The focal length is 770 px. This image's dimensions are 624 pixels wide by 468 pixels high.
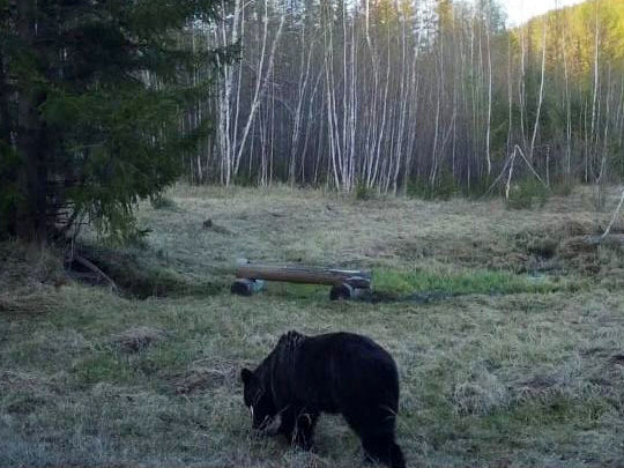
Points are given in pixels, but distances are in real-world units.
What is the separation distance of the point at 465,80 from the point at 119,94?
1029 inches

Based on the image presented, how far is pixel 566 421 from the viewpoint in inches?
247

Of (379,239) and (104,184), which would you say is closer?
(104,184)

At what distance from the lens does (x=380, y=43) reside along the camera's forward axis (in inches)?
1244

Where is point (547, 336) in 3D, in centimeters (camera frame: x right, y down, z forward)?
(274, 120, 887)

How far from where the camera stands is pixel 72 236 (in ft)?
42.3

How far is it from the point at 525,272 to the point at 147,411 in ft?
32.6

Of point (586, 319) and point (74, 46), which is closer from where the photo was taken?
point (586, 319)

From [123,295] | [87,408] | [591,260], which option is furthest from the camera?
[591,260]

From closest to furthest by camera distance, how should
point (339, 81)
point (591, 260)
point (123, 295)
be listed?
point (123, 295), point (591, 260), point (339, 81)

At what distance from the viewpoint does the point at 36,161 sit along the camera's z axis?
39.0 ft

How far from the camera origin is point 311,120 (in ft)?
109

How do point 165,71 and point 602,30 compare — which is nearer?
point 165,71

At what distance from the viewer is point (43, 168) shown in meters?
12.0

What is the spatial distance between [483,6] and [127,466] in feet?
113

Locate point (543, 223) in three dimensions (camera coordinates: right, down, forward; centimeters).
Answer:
(584, -26, 1918)

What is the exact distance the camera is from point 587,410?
21.1 ft

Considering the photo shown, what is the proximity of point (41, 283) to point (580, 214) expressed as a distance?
16040mm

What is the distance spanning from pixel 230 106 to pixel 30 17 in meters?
21.0

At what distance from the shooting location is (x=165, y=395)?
6960mm

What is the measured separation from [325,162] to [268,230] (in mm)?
14866

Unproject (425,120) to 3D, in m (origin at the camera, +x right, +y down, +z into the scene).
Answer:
(4.88, -4.86, 32.79)

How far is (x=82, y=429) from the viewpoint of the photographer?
5956mm
